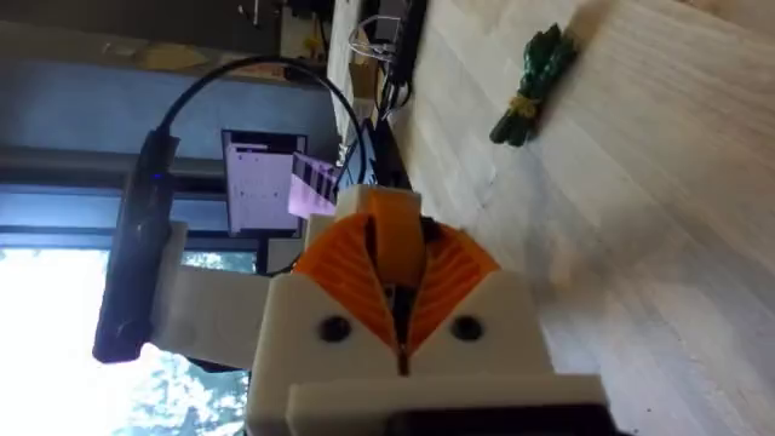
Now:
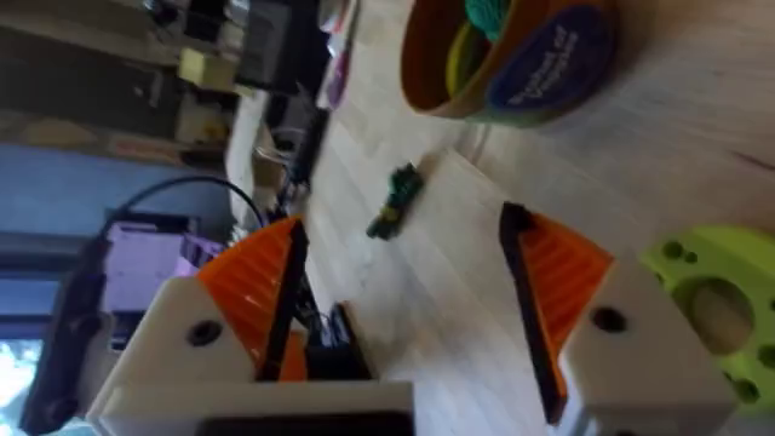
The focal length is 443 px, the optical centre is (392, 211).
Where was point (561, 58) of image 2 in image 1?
out of view
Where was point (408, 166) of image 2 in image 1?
[553, 29]
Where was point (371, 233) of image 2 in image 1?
[497, 137]
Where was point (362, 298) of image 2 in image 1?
[485, 223]
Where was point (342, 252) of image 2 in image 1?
[453, 162]
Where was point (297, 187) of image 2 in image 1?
[397, 88]
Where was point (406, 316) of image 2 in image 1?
[547, 246]
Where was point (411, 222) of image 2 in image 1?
[556, 115]
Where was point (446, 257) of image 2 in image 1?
[619, 162]
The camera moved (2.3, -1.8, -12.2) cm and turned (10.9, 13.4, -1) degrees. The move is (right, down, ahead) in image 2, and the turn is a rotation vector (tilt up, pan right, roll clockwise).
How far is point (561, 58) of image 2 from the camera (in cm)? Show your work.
In image 1: out of view, so can't triangulate
Estimated depth ≈ 28.0 cm
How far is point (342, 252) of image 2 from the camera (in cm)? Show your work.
In image 1: (453, 162)
Lens distortion: small
With the camera's turn undone = (453, 162) rotated by (-10.9, -13.4, 1) degrees = (349, 247)
Shift in x = 349 - 342 = 7 px, too small to triangulate
Estimated depth ≈ 64.9 cm
